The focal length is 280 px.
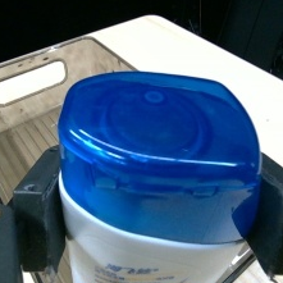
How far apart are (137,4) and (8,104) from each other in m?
0.980

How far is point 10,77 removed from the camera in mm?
272

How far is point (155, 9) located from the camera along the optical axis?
1.196m

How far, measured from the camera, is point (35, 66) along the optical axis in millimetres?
283

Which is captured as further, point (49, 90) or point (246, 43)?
point (246, 43)

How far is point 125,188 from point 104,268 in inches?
1.21

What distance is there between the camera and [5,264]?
1.95 inches

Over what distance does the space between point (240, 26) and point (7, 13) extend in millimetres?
929

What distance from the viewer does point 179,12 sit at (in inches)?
49.92

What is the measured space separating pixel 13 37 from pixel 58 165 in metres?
0.931

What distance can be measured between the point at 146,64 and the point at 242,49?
100.5cm

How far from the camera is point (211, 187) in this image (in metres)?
0.063

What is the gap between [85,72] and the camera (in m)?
0.330

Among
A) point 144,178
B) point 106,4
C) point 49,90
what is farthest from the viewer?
point 106,4

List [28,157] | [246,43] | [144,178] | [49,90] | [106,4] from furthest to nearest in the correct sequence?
[246,43]
[106,4]
[49,90]
[28,157]
[144,178]

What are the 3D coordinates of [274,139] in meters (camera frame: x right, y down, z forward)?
(0.145, -0.001, 0.314)

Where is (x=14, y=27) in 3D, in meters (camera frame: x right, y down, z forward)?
(-0.398, -0.358, 0.844)

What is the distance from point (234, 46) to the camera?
1.284 m

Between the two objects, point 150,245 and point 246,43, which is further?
point 246,43

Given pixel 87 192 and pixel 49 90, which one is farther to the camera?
pixel 49 90

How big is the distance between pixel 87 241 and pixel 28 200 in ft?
0.064

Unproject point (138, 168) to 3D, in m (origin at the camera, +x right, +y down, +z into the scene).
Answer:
(-0.001, 0.006, 0.060)

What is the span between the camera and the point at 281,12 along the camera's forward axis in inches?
42.44
